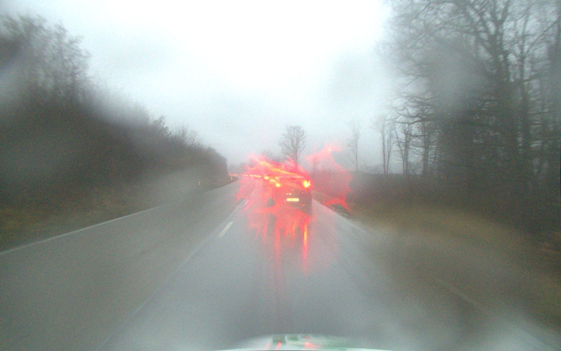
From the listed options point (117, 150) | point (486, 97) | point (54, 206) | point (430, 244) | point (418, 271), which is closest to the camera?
point (418, 271)

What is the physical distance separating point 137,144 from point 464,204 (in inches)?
966

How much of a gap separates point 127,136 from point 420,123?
19277 millimetres

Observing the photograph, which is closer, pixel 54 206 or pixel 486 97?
pixel 54 206

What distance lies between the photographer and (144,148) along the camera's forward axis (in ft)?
122

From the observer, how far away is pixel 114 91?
110ft

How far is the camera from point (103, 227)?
44.9ft

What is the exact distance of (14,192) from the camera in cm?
1733

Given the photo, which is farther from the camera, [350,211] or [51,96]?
[51,96]

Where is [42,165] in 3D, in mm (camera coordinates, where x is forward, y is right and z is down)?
(19988, -10267, -290)

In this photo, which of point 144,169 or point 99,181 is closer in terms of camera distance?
point 99,181

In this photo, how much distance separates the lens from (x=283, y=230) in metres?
18.6

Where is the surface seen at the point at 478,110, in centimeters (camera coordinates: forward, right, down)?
(2685, 1102, -339)

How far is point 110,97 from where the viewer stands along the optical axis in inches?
1341

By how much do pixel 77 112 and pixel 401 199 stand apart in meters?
18.5

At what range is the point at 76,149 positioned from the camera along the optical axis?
23250mm

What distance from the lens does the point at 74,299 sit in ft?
19.0

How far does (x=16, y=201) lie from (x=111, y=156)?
10.9 m

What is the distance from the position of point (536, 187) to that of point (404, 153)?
584 inches

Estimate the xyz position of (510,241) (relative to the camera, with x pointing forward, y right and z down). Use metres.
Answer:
(14.02, 6.71, 1.95)

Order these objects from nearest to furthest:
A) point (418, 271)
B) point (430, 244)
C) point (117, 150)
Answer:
point (418, 271)
point (430, 244)
point (117, 150)

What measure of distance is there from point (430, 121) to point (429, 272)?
21525 mm

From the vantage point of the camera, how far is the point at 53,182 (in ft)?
68.4
